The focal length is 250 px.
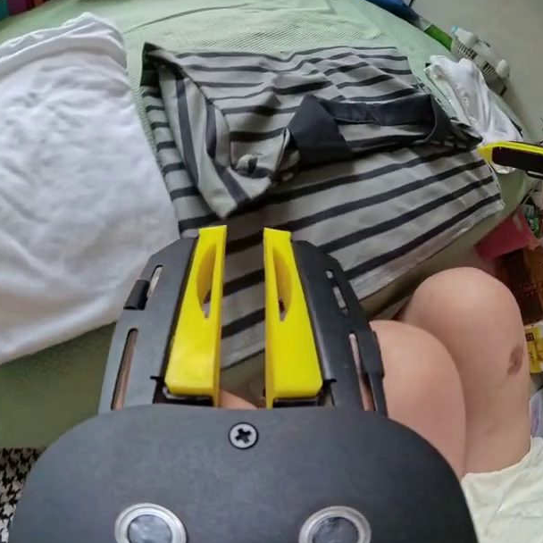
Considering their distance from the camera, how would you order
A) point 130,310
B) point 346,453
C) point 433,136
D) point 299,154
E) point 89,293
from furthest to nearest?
point 433,136 → point 299,154 → point 89,293 → point 130,310 → point 346,453

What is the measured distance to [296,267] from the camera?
10.1cm

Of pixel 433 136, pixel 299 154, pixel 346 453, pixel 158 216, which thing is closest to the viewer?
pixel 346 453

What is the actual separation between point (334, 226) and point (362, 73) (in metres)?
0.283

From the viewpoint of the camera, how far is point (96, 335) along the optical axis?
0.184 meters

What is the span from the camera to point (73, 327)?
0.484 feet

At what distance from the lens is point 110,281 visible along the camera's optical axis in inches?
6.42

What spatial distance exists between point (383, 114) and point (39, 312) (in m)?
0.433

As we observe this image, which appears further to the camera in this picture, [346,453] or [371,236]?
[371,236]

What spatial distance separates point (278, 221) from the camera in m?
0.239

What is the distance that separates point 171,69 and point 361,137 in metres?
0.258

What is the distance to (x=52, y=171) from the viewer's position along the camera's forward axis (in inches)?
5.25

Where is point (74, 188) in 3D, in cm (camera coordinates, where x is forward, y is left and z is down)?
(14.5, 14.8, -5.9)

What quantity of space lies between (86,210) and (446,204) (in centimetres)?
40.8

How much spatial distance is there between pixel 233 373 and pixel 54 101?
297mm

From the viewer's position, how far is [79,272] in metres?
0.149

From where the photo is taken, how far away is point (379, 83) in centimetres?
31.1

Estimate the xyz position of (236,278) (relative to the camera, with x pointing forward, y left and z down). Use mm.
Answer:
(221, 31, 6)

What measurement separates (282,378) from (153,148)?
0.272 m

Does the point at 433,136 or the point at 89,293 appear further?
the point at 433,136

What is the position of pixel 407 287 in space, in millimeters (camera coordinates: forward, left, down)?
(291, -170, 22)

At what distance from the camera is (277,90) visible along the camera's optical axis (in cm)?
27.8
